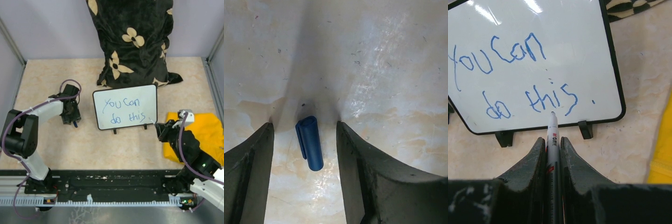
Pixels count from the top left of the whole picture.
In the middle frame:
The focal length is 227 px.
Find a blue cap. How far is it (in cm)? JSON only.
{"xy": [309, 143], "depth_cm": 14.9}
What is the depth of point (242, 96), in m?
0.141
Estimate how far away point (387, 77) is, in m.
0.135
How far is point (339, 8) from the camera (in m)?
0.116
